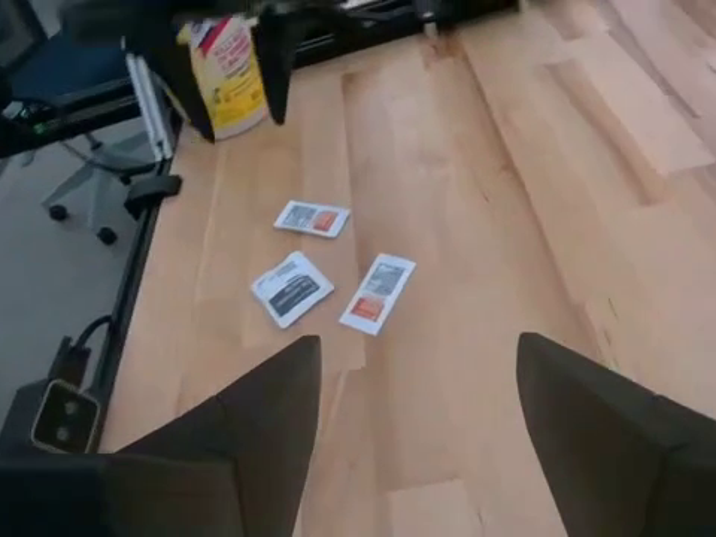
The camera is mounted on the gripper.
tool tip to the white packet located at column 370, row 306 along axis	218 mm.
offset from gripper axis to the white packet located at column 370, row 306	16 mm to the left; 88 mm down.
